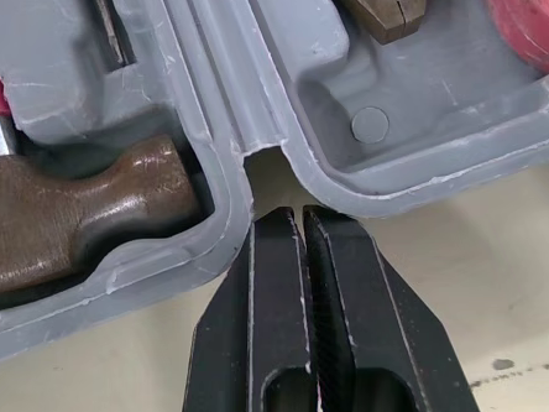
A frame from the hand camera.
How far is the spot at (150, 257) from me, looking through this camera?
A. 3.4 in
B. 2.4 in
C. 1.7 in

A

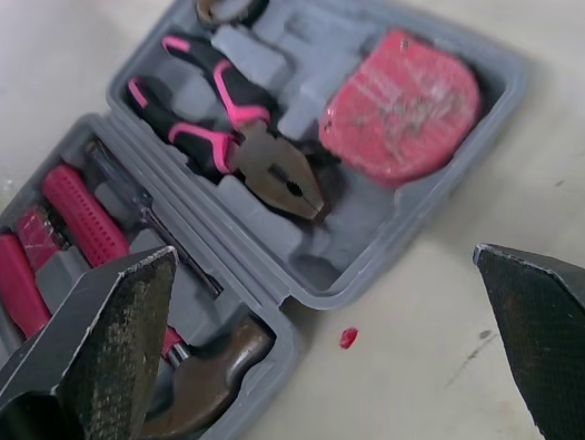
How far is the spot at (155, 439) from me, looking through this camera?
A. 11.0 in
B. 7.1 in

B

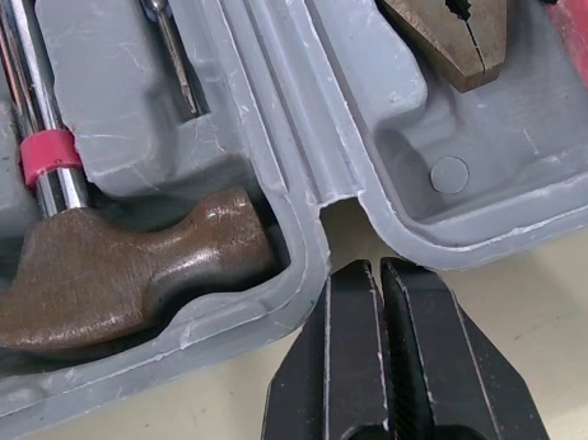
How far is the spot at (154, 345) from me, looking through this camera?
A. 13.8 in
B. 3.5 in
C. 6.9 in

B

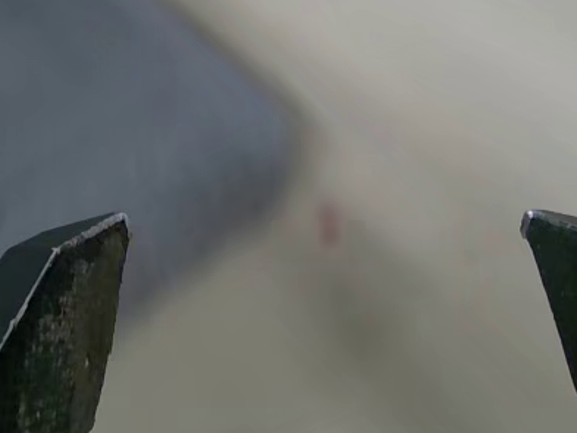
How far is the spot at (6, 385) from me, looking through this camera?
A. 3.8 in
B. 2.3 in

B

